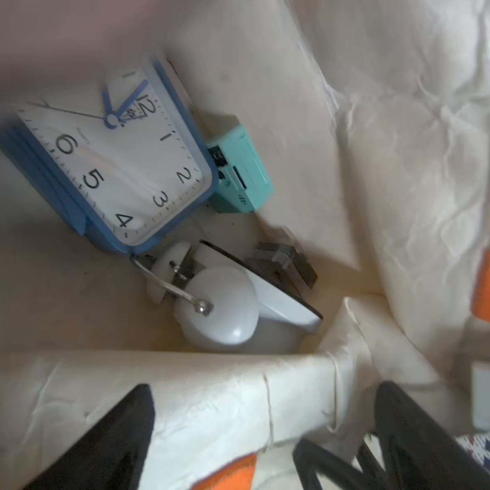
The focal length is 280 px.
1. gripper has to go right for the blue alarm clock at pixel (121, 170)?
No
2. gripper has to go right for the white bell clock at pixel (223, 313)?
No
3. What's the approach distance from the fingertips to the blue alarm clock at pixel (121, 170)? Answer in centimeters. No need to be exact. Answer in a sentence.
The blue alarm clock at pixel (121, 170) lies ahead of the gripper tips, along the gripper axis, by 12 centimeters.
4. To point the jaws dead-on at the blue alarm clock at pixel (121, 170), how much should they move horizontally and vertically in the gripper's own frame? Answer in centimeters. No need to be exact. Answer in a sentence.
To center the blue alarm clock at pixel (121, 170) on the tool axis, the gripper moves 10 centimeters to the left and 4 centimeters up.
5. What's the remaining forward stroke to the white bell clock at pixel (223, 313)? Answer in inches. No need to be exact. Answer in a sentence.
Along the tool axis, the white bell clock at pixel (223, 313) sits beyond the tool tip by 2 inches.
